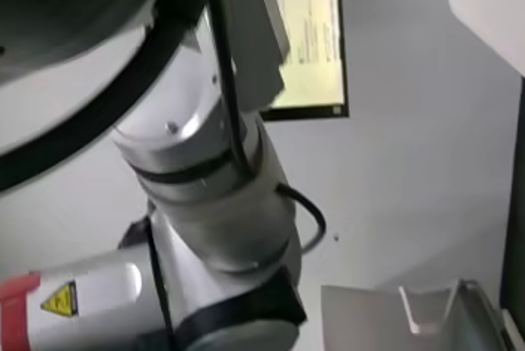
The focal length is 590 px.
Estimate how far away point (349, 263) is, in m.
2.901
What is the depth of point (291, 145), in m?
2.562
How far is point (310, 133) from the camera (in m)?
2.521
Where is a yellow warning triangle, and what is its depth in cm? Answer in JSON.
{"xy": [57, 299], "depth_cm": 40.4}
